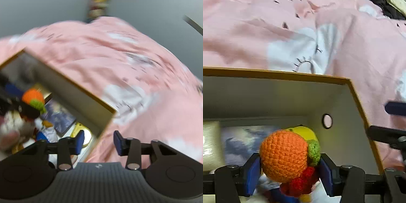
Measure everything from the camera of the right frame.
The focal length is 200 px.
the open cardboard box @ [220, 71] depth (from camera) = 16.4 centimeters
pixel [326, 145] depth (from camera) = 30.5 centimeters
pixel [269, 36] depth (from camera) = 33.6 centimeters
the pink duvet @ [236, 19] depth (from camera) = 29.8 centimeters
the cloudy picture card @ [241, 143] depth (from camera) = 23.7 centimeters
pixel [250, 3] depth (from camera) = 36.3 centimeters
